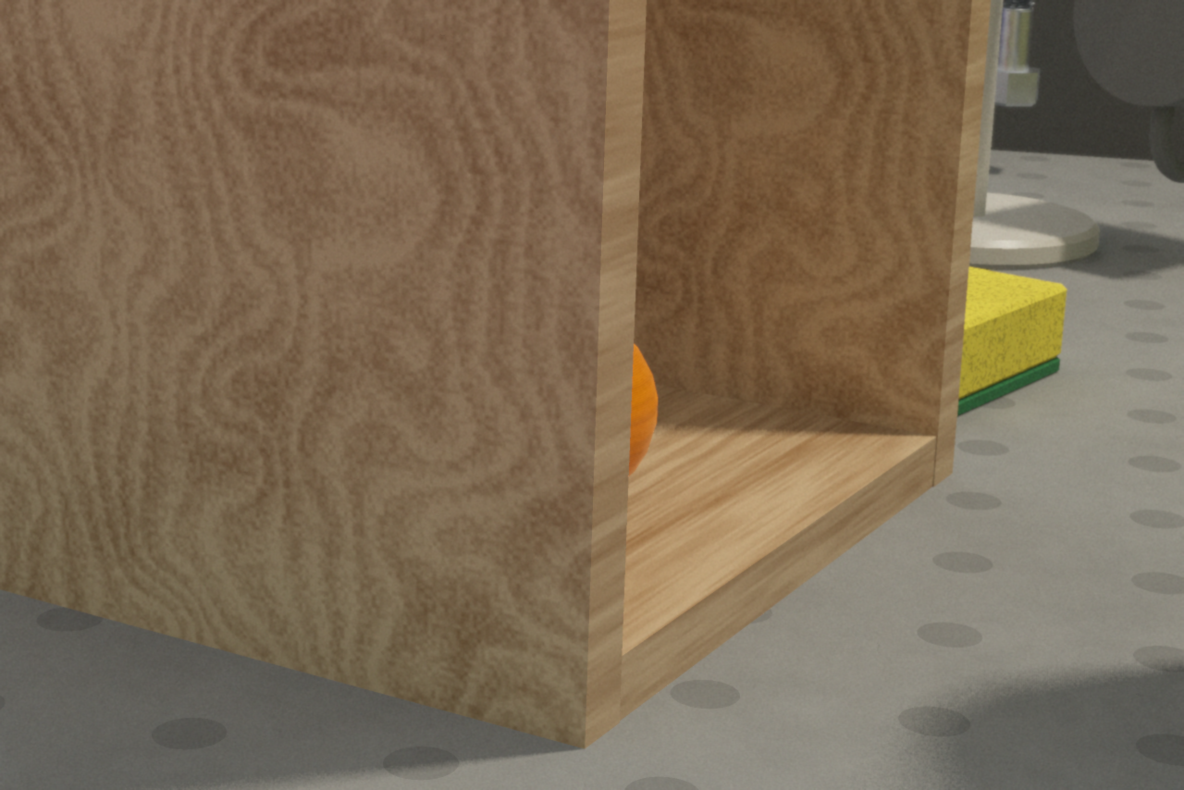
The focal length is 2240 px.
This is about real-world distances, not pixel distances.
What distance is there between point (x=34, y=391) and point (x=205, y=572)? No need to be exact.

about 0.07 m

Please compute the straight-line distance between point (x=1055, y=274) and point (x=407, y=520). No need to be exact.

about 0.57 m

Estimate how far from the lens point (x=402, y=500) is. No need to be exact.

about 0.56 m

